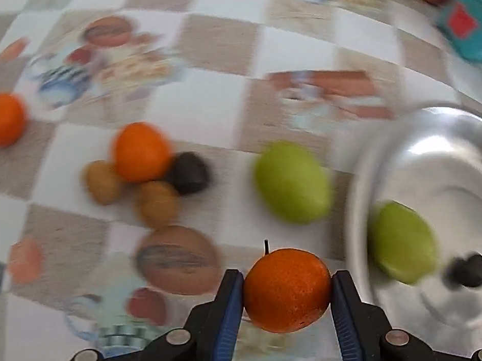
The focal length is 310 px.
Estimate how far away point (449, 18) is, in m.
0.291
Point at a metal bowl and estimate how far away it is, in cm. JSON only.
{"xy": [446, 162], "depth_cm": 23.3}
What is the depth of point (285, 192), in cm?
16.3
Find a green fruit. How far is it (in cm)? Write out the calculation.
Pixel: (290, 180)
Endpoints: (265, 149), (320, 217)
Span in the image = sqrt((320 - 265)**2 + (217 - 149)**2) = 87 px
True span ~ 4.7 cm
Depth = focal length * true span / span in the image = 310 * 4.7 / 87 = 16.7 cm
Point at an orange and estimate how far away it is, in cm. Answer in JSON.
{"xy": [287, 288], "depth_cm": 10.6}
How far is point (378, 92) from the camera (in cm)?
24.1
